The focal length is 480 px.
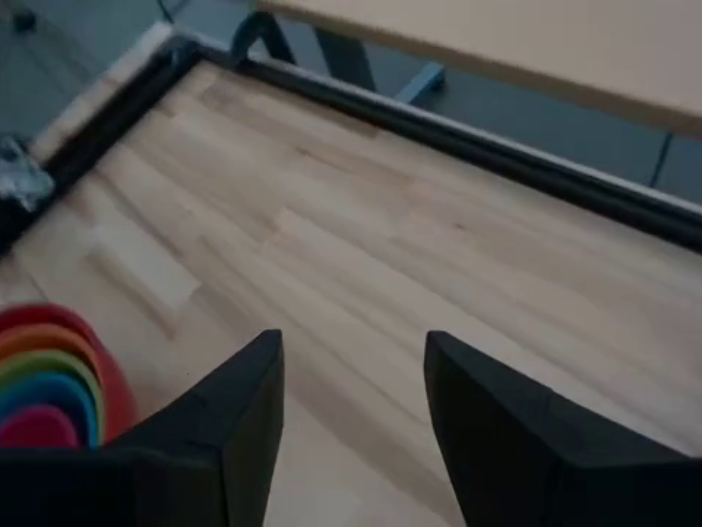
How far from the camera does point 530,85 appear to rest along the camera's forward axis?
475 millimetres

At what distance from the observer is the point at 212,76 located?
68.4 centimetres

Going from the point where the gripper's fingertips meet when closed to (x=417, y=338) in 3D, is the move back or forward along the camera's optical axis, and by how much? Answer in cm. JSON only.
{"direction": "forward", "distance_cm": 29.1}

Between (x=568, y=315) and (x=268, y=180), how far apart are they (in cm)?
33.7

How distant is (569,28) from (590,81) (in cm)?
7.6

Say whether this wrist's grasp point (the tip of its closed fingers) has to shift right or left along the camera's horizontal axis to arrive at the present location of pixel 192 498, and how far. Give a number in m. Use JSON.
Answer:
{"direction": "left", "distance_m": 0.017}

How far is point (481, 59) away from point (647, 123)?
16.2 centimetres

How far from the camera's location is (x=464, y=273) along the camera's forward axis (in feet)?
1.375

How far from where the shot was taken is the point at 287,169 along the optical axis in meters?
0.543

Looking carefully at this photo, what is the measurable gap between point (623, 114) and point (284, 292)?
340 mm

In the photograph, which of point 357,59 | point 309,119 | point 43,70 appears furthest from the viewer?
point 43,70

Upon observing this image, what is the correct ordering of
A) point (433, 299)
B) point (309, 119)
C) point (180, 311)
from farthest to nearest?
point (309, 119), point (180, 311), point (433, 299)

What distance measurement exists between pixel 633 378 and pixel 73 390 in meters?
0.427

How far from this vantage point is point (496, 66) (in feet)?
1.594

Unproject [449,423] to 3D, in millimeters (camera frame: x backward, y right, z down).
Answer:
(-93, 19, 31)

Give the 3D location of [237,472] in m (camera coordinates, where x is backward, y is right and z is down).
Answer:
(-0.064, -0.016, 0.029)

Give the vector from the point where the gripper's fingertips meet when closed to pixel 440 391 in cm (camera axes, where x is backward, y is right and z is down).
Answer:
(1.2, 1.7, 0.6)

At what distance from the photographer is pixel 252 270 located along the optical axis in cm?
48.5

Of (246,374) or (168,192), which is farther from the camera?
(168,192)

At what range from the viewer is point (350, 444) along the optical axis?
372 millimetres

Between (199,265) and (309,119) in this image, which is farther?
(309,119)

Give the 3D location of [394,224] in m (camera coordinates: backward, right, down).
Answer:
(-0.464, 0.040, -0.037)

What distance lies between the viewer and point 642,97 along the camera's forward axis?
16.27 inches

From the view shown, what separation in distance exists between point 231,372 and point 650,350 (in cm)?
35.8

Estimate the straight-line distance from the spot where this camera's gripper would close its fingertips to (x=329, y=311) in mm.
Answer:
328

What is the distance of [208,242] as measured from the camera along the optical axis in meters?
0.521
